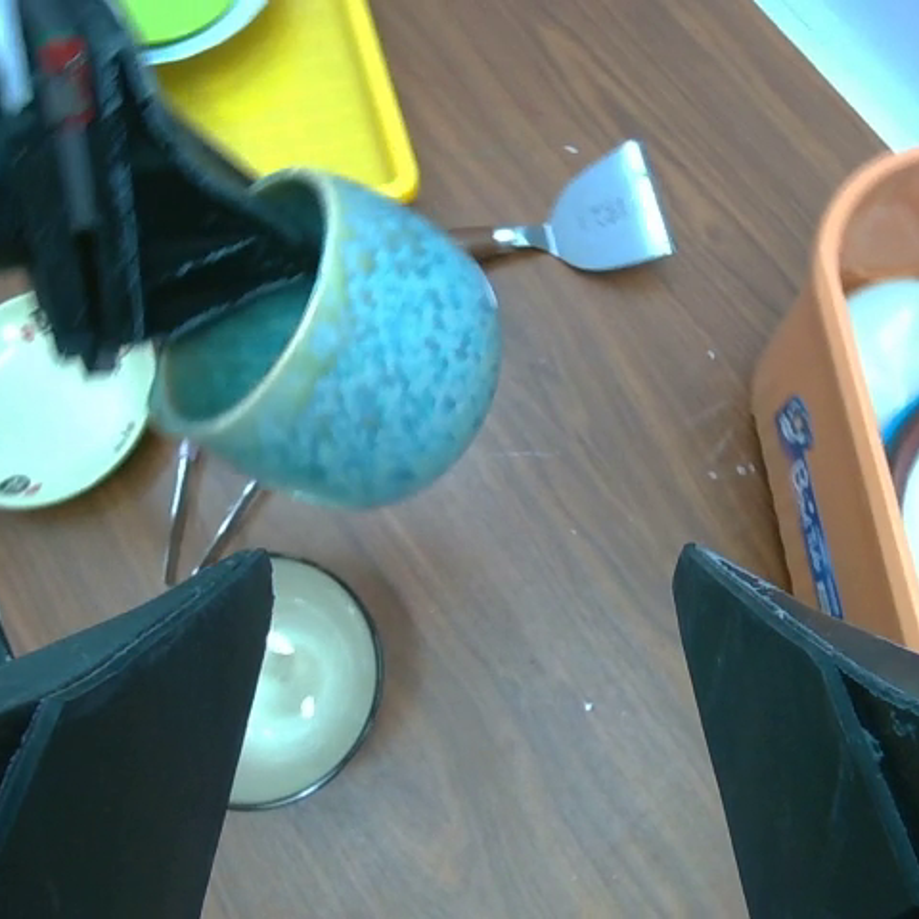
Measured against the claw, the metal spatula lies right.
Along the tool axis, the metal spatula sits beyond the tool tip by 380 mm.
